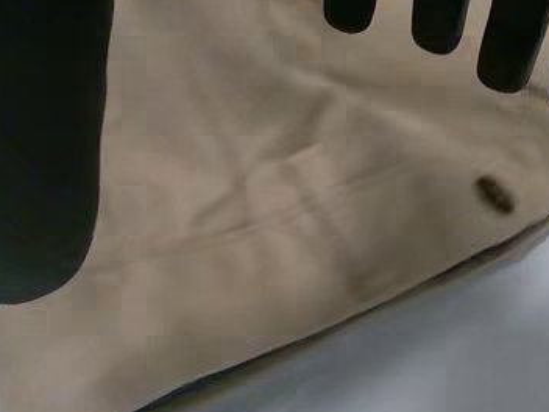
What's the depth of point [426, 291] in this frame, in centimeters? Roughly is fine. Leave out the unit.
22
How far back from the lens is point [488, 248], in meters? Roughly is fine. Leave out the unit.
0.24
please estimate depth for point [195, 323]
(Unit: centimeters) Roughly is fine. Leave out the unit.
22
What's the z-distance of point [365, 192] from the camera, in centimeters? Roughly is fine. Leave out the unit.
26
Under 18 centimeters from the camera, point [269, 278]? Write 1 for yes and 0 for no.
0
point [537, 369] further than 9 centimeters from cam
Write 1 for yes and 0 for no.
1
